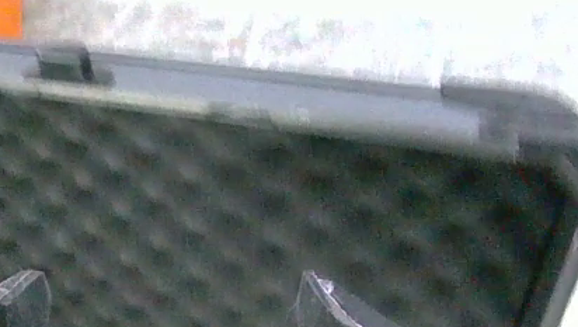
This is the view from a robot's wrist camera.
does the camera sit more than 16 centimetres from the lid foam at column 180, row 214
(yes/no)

Yes.

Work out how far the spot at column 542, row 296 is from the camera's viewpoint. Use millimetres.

Around 212 millimetres.

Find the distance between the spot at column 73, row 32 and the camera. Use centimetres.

It's about 44.0 centimetres away.

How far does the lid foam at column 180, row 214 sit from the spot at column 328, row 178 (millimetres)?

Around 67 millimetres, point to point.

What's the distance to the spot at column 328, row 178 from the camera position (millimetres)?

Close to 240 millimetres.

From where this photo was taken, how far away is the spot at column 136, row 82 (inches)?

I'd estimate 8.1 inches.

